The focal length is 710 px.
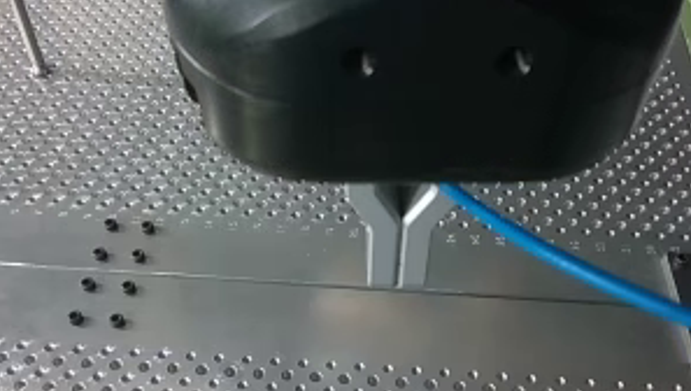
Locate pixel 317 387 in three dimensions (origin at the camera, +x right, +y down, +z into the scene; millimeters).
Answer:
(-19, 132, 480)

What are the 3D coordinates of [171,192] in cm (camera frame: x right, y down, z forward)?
(-14.9, -0.3, 60.4)

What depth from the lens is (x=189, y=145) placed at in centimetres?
64.4

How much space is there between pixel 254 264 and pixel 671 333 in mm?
316

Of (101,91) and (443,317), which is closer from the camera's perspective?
(443,317)

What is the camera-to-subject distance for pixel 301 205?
0.60 m

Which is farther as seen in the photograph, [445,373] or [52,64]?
[52,64]

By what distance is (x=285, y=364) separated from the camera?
49.2cm

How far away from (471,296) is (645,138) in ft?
0.84

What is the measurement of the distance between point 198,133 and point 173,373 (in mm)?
247

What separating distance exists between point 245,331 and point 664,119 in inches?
17.65

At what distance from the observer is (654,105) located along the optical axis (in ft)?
2.28

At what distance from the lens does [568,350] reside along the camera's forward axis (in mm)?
505

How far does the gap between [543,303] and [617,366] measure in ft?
0.23

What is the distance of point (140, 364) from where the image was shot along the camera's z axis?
0.49m

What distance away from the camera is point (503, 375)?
1.613 ft

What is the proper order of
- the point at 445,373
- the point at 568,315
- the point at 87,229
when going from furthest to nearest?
the point at 87,229 > the point at 568,315 > the point at 445,373

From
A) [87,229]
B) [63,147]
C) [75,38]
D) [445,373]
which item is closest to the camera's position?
[445,373]

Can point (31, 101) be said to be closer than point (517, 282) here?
No

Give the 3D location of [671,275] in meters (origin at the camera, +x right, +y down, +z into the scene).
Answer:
(0.253, 0.063, 0.548)

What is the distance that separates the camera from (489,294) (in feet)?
1.76

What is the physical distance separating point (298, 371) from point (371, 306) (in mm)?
76

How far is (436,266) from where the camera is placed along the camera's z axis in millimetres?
556
